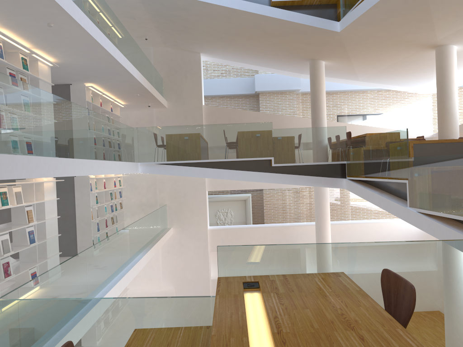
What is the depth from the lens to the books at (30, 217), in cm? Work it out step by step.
Edges: (29, 209), (31, 223)
Physical size across the view ≈ 21.1 cm
Size in the image = √((31 − 29)² + (223 − 209)²) = 14 px
Focal length ≈ 400 px
Depth = focal length × physical size / size in the image = 400 × 21.1 / 14 = 602.9 cm
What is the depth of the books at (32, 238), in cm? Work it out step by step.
Edges: (30, 230), (33, 243)
Physical size across the view ≈ 21.2 cm
Size in the image = √((33 − 30)² + (243 − 230)²) = 13 px
Depth = focal length × physical size / size in the image = 400 × 21.2 / 13 = 652.3 cm
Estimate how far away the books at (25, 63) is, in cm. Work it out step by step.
Edges: (23, 57), (25, 70)
Physical size across the view ≈ 21.6 cm
Size in the image = √((25 − 23)² + (70 − 57)²) = 13 px
Depth = focal length × physical size / size in the image = 400 × 21.6 / 13 = 664.6 cm
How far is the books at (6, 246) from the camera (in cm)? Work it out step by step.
Edges: (4, 239), (7, 253)
Physical size across the view ≈ 20.3 cm
Size in the image = √((7 − 4)² + (253 − 239)²) = 14 px
Depth = focal length × physical size / size in the image = 400 × 20.3 / 14 = 580.0 cm
